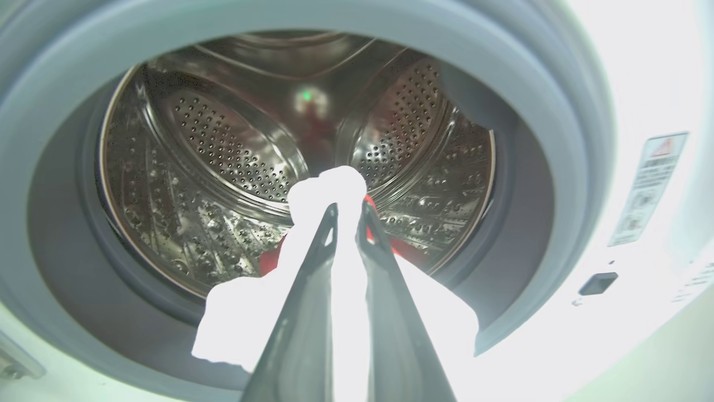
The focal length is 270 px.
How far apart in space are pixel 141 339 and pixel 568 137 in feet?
0.967

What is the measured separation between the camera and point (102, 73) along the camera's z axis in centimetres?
9.2

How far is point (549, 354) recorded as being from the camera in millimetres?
249

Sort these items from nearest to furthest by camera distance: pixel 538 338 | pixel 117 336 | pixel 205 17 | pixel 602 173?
pixel 205 17 → pixel 602 173 → pixel 117 336 → pixel 538 338

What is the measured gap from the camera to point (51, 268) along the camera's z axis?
144 mm

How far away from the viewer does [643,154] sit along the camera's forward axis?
0.130 m

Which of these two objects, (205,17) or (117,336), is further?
(117,336)

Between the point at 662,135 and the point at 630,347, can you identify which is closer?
the point at 662,135

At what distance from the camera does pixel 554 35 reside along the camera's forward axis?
0.095m

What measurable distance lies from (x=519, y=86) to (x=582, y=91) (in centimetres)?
2.8

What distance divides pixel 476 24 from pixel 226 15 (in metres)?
0.081

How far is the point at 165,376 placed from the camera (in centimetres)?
20.9

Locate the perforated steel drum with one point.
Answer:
(223, 145)

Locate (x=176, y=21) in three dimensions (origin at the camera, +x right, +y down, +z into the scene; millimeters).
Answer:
(-56, -55, 85)

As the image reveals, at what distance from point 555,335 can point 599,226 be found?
0.421 ft

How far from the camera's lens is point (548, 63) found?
0.100 m

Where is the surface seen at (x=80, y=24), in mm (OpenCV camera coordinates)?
(-89, -55, 84)

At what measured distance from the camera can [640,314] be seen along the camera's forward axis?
207mm
